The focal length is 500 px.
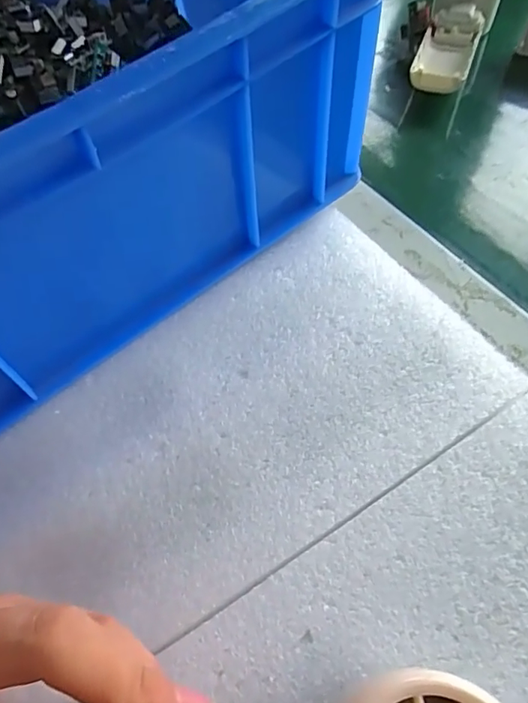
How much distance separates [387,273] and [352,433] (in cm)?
10.0

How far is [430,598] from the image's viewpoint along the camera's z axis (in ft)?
0.623

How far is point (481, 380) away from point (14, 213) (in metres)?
0.210

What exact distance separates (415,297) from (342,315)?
4.0 cm

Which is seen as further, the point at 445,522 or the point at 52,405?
the point at 52,405

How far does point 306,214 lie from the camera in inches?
12.04

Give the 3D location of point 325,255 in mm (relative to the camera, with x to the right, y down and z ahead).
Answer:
(35, -55, 291)

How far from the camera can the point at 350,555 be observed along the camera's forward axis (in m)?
0.200

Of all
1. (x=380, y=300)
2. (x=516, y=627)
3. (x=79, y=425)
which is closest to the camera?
(x=516, y=627)

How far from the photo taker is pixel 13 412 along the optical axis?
24.0 cm

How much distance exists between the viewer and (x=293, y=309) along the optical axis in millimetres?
273

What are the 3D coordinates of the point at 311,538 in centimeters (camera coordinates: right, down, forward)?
(2.0, 7.8, 20.4)

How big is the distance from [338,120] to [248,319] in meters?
0.120

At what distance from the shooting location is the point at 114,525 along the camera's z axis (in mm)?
212

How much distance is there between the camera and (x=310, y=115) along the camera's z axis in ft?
0.874

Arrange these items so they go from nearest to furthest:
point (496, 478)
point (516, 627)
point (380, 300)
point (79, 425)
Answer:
point (516, 627), point (496, 478), point (79, 425), point (380, 300)

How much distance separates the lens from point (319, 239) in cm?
29.7

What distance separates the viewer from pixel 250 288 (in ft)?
0.920

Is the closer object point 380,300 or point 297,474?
point 297,474

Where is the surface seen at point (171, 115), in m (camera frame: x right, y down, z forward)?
(-0.036, -0.091, 0.198)

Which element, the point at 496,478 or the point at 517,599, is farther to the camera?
the point at 496,478

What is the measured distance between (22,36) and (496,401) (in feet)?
0.965

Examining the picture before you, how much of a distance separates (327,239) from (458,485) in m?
0.155
